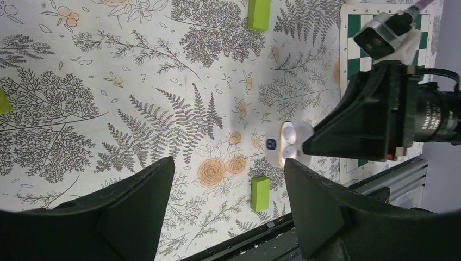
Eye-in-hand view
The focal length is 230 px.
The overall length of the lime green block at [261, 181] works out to 2 inches.
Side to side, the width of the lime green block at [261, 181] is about 1 inch.
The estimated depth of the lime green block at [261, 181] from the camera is 14 inches.
